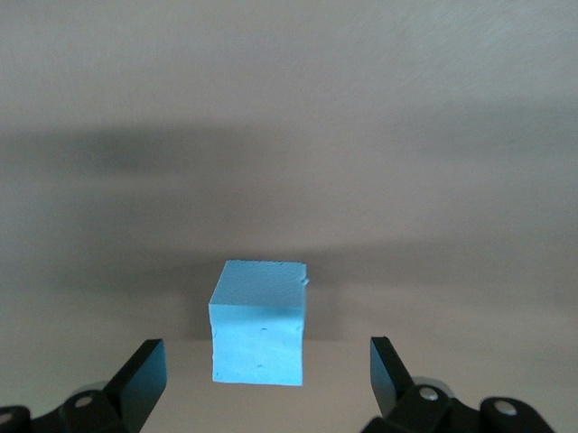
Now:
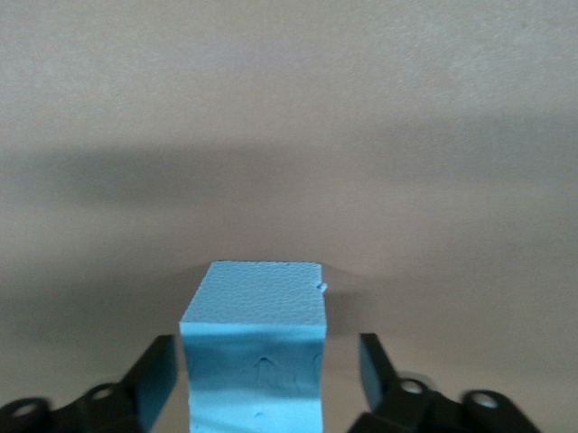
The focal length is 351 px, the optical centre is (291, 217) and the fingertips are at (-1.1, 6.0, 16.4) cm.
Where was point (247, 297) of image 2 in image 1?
[253, 287]
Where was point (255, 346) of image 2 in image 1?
[258, 321]
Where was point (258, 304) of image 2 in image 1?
[260, 292]
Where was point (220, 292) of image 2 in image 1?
[234, 284]
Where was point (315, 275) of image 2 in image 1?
[301, 272]
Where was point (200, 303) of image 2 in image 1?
[221, 291]
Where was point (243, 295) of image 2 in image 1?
[249, 286]
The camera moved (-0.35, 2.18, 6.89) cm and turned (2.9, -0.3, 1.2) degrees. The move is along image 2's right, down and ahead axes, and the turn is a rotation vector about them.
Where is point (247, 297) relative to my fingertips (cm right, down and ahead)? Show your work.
In image 1: (253, 287)
Lens distortion: small
Corrected for the turn = (253, 287) rotated by (-2.9, 0.3, -1.2) degrees = (256, 306)
Disparity in x = 256 - 247 = 9 px, too small to triangulate
Depth ~ 15.4 cm
Right of the camera = (x - centre x) * depth / focal length = (247 - 291) * 15.4 / 351 = -1.9 cm
Down from the camera = (y - centre y) * depth / focal length = (297 - 217) * 15.4 / 351 = 3.5 cm
From the fingertips = (right, down, depth) - fingertips = (-1.9, 3.5, 15.4) - (-1.1, 6.0, 16.4) = (-0.8, -2.5, -1.0) cm
Between the fingers? no
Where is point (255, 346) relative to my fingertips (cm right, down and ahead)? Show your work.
In image 1: (258, 321)
Lens distortion: small
Corrected for the turn = (258, 321) rotated by (-2.9, 0.3, -1.2) degrees = (262, 341)
Disparity in x = 262 - 255 = 7 px, too small to triangulate
Depth ~ 13.5 cm
Right of the camera = (x - centre x) * depth / focal length = (255 - 291) * 13.5 / 351 = -1.4 cm
Down from the camera = (y - centre y) * depth / focal length = (346 - 217) * 13.5 / 351 = 5.0 cm
From the fingertips = (right, down, depth) - fingertips = (-1.4, 5.0, 13.5) - (-1.1, 6.0, 16.4) = (-0.3, -1.0, -2.9) cm
Between the fingers? maybe
